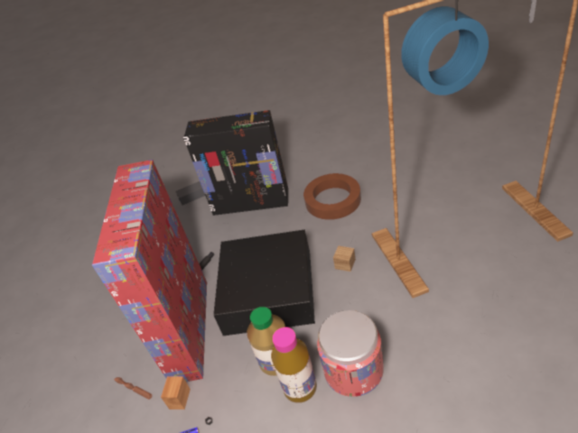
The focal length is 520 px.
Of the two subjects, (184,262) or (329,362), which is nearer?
(329,362)

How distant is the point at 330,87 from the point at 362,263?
0.633 meters

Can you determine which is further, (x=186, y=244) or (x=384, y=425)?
(x=186, y=244)

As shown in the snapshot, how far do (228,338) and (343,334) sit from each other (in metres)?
0.230

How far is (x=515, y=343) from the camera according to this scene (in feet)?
2.468

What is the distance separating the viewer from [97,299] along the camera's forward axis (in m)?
0.970

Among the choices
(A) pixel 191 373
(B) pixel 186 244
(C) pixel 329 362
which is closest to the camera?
(C) pixel 329 362

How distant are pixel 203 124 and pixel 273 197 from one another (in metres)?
0.197

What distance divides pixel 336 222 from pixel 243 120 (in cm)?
26.0

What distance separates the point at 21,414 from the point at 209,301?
1.072ft

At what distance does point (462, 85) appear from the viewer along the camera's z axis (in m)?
0.707

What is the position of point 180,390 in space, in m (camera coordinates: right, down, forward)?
(-0.157, 0.251, 0.763)

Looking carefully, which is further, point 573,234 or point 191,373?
point 573,234

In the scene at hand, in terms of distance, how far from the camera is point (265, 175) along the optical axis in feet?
3.316

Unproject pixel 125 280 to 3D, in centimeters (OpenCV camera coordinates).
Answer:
(-19.9, 7.9, 64.6)

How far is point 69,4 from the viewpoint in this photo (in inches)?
89.04

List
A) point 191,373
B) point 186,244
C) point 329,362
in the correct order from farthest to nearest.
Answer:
point 186,244 → point 191,373 → point 329,362

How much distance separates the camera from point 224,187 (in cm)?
103.2

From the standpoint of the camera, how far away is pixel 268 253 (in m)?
0.896

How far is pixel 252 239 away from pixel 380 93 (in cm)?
60.8

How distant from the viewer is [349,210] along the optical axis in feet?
3.311

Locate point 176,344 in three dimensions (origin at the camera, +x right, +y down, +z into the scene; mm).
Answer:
(-157, 179, 741)

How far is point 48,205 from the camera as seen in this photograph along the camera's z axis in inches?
47.84
